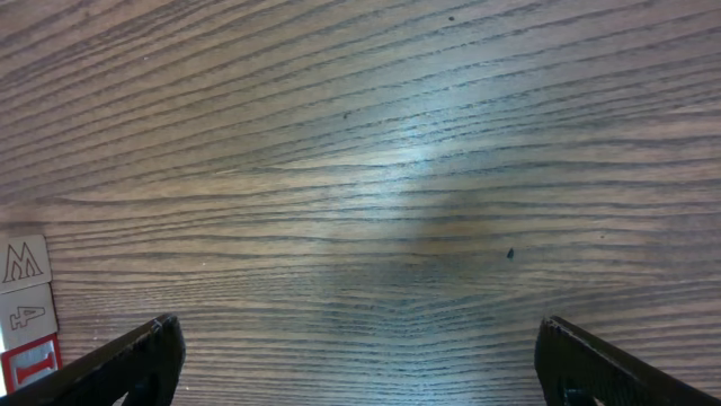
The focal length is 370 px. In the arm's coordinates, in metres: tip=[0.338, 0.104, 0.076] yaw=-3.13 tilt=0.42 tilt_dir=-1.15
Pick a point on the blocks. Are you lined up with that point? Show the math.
Blocks: pixel (23, 262)
Going straight down, the gripper lands at: (388, 265)
Offset right in the picture ≈ -0.213 m
Offset up in the picture ≈ -0.006 m
Picture right, in the arm's axes = (cos(yaw), sin(yaw)) = (cos(-3.13), sin(-3.13)) = (-1.000, -0.012)
Picture up, in the arm's axes = (-sin(yaw), cos(yaw)) = (0.012, -1.000)
Move = offset right * picture right + offset up * picture up = -0.213 * (-1.000, -0.012) + (-0.006) * (0.012, -1.000) = (0.213, 0.009) m
New position = tip + move = (0.338, 0.104) + (0.213, 0.009) = (0.551, 0.113) m
Distance to move = sqrt(0.213^2 + 0.009^2) = 0.213 m
Lined up (within 0.02 m)? 0.213 >= 0.02, so no
